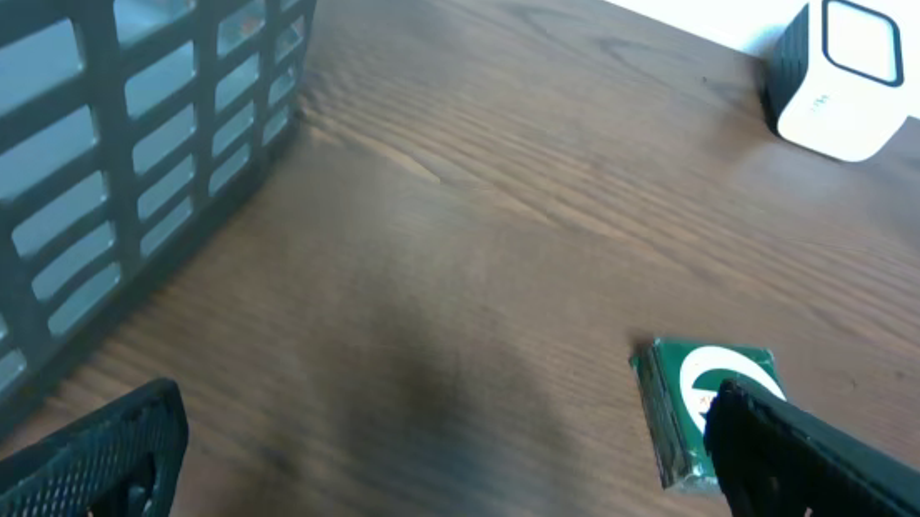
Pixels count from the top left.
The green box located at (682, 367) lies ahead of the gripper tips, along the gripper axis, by 121 mm.
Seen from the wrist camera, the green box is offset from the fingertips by 109 mm to the right.
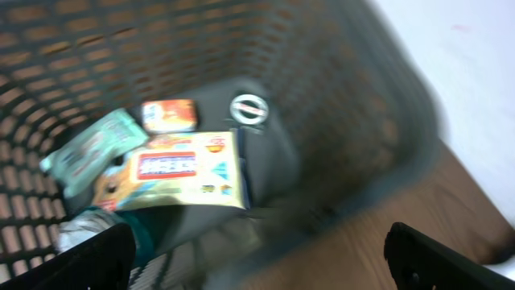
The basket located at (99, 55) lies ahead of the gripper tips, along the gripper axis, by 247 mm.
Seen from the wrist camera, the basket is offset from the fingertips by 188 mm to the left.
